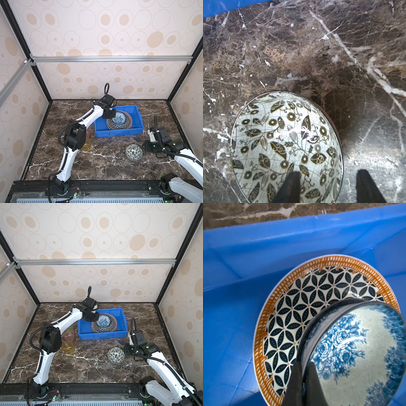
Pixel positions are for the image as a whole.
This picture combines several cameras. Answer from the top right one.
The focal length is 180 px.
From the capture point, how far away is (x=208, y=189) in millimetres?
308

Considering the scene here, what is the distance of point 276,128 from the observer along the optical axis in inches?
8.76

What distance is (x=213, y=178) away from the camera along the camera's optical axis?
300 millimetres

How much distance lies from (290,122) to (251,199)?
81 mm

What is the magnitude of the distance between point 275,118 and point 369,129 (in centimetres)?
10.9

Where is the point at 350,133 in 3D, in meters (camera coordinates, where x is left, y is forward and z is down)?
(-0.053, 0.199, 0.033)

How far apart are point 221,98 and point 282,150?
122 mm

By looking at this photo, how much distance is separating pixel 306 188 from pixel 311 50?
145 millimetres

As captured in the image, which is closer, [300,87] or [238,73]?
[300,87]

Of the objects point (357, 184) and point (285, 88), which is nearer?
point (357, 184)

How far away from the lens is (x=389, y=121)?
0.178m

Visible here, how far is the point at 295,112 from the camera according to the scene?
0.691ft

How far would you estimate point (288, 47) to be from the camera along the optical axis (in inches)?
8.57

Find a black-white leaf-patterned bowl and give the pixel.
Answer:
(284, 136)

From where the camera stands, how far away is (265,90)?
0.241 metres

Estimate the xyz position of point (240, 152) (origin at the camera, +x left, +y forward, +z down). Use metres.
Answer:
(0.066, 0.205, 0.049)

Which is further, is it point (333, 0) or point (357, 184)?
point (333, 0)

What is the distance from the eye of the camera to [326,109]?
0.683 feet
